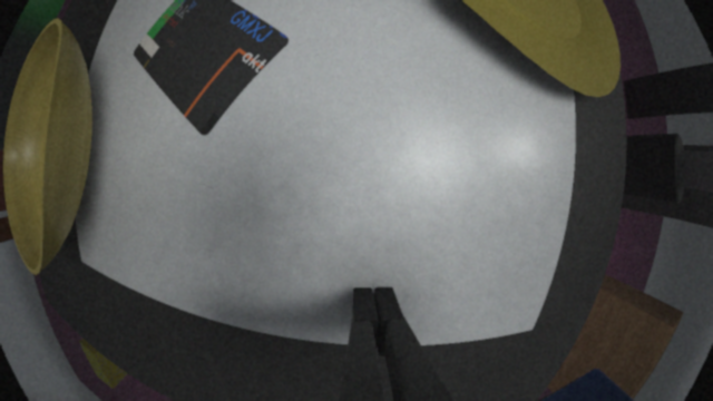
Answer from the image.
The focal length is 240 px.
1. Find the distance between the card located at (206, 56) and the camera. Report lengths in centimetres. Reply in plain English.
Depth: 7.8 cm.
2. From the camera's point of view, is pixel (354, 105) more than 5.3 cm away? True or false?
True
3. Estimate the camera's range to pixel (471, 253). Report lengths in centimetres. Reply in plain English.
I'd say 9.5 cm.
